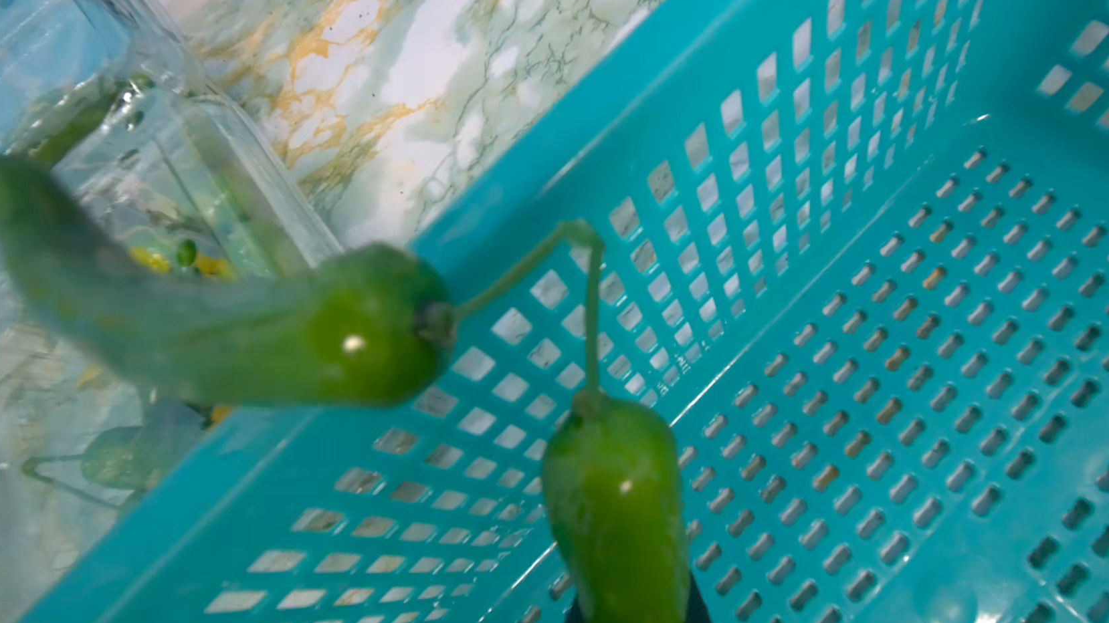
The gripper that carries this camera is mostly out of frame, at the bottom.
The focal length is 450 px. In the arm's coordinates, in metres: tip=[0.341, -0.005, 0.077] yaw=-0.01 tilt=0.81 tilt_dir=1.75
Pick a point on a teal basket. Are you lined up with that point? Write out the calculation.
Teal basket: at (897, 165)
Going straight down, the gripper lands at: (659, 558)
Error right in the image ≈ 0.094 m
Error up in the image ≈ 0.130 m
Image right, in the arm's axes = (cos(yaw), sin(yaw)) = (cos(-0.01), sin(-0.01)) = (1.000, -0.010)
Image up, in the arm's axes = (-sin(yaw), cos(yaw)) = (0.010, 1.000)
Move = error right × image right + error up × image up = 0.094 × (1.000, -0.010) + 0.130 × (0.010, 1.000) = (0.095, 0.129) m
New position = tip + move = (0.341, -0.005) + (0.095, 0.129) = (0.436, 0.124) m
Length of the move = √(0.095² + 0.129²) = 0.160 m
Lined up (within 0.02 m)? 0.160 ≥ 0.02, so no
